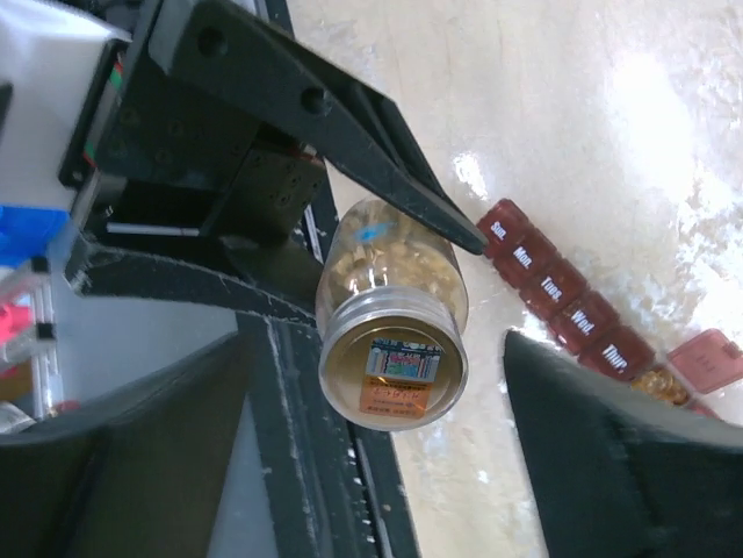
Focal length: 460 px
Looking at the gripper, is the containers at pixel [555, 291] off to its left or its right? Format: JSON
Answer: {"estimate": "right"}
